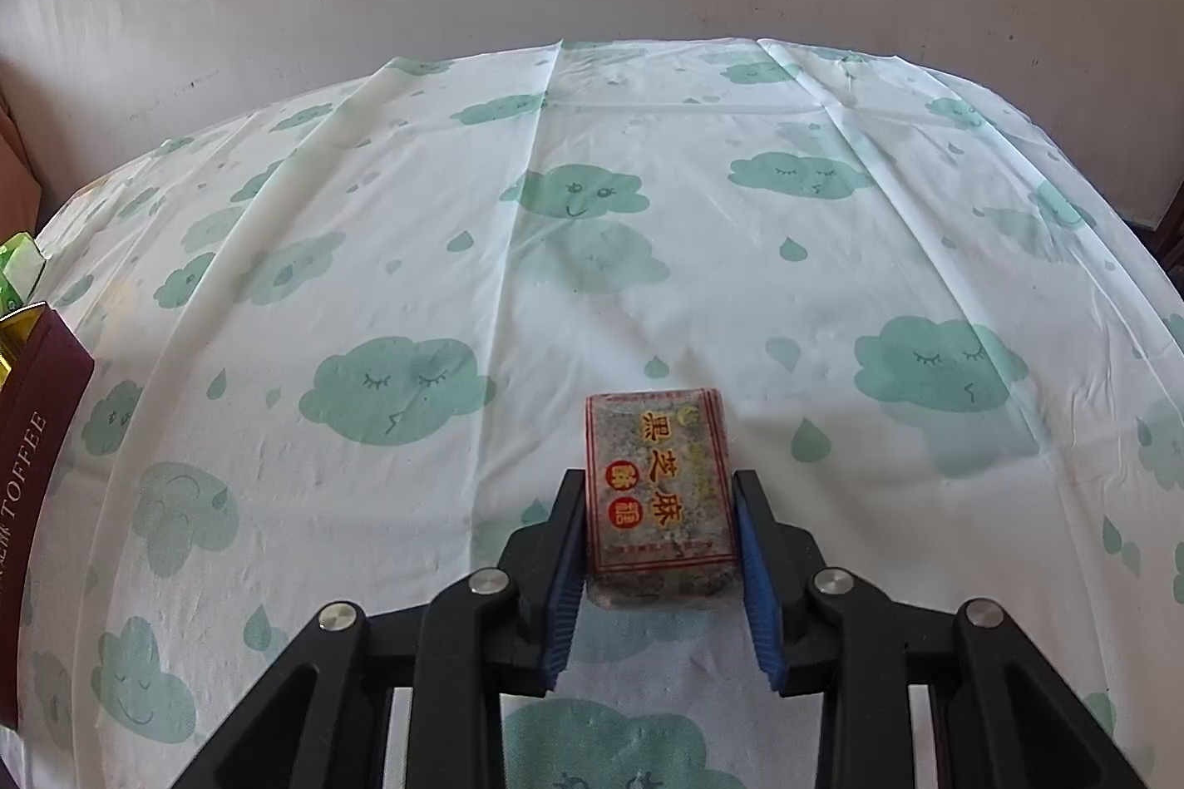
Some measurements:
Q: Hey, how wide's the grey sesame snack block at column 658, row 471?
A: 3.0 centimeters
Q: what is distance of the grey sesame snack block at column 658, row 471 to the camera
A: 11.0 centimeters
